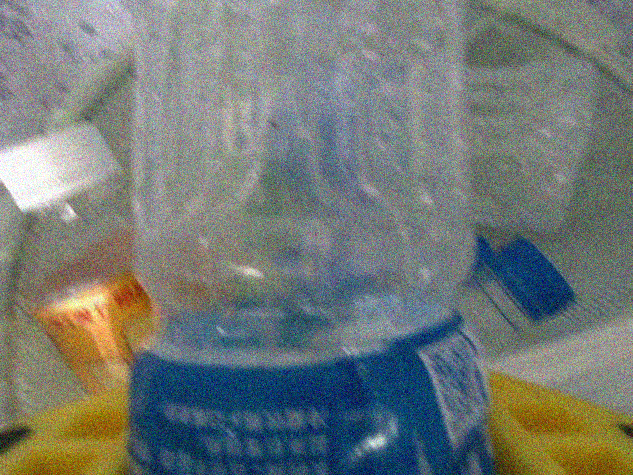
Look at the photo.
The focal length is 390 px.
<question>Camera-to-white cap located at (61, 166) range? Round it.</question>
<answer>13 cm</answer>
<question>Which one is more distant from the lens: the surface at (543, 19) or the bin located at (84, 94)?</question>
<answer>the surface at (543, 19)</answer>
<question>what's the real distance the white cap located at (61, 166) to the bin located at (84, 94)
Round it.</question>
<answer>4 cm</answer>
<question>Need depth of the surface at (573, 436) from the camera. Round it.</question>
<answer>6 cm</answer>
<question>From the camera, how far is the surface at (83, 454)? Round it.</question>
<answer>6 cm</answer>
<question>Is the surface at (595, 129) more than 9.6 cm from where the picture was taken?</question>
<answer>yep</answer>
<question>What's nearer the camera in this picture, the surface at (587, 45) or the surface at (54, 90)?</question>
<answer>the surface at (587, 45)</answer>
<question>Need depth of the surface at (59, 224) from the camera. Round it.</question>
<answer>14 cm</answer>
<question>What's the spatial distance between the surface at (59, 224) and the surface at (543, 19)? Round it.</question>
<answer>22 cm</answer>
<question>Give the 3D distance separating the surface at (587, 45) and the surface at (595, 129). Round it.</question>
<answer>4 cm</answer>
